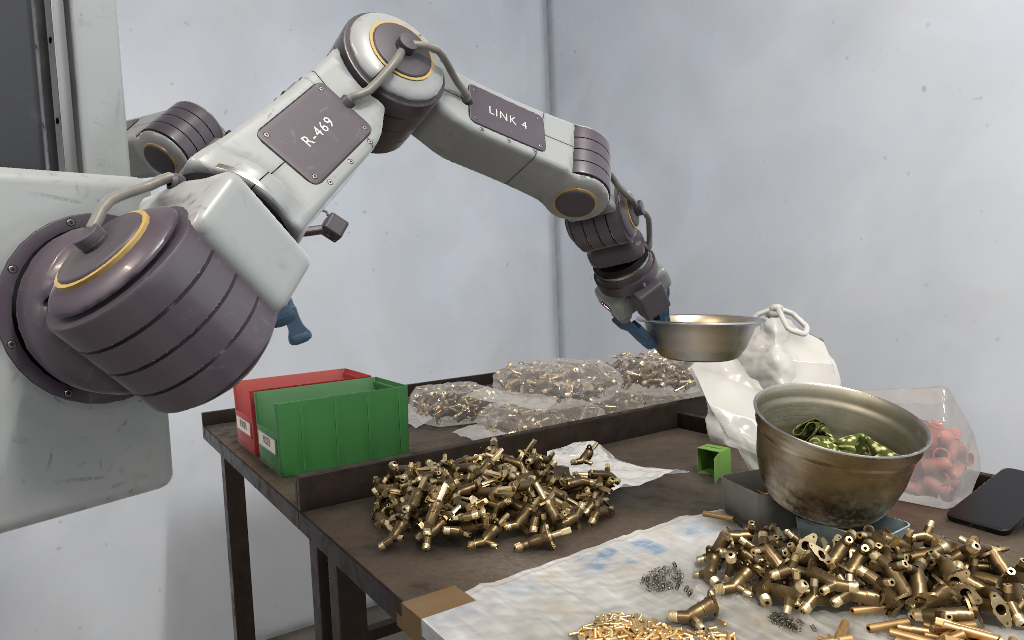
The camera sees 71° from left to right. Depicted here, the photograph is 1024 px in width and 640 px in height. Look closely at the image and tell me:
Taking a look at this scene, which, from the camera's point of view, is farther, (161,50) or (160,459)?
(161,50)

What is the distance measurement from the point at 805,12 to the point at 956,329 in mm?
841

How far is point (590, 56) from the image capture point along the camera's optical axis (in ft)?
7.991

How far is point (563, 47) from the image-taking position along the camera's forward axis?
255.3 cm

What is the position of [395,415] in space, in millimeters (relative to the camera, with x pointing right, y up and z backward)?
(-207, -170, -1274)

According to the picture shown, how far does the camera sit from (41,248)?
0.417 metres

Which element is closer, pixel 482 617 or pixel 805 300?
pixel 482 617

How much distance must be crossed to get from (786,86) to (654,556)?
143.7 centimetres

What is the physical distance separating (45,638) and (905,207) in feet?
7.709

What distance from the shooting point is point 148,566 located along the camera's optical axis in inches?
77.51

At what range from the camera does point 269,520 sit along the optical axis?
214.4cm

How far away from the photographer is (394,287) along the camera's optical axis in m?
2.334

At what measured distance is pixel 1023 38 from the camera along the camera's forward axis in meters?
1.382

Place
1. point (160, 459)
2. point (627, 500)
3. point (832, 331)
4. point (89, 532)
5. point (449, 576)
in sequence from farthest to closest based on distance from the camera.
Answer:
point (89, 532), point (832, 331), point (627, 500), point (449, 576), point (160, 459)

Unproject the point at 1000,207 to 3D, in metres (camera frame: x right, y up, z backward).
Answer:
(0.980, 0.226, -1.437)

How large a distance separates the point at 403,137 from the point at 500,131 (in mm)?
81

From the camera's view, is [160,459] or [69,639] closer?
[160,459]

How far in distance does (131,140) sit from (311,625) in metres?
1.870

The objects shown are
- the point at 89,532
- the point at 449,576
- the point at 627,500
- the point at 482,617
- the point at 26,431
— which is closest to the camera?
the point at 26,431

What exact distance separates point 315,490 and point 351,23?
683 millimetres

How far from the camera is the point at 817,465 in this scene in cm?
75.1

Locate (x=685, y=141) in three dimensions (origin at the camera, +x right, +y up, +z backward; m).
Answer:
(0.512, 0.527, -2.112)

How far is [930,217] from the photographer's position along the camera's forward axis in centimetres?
155.0
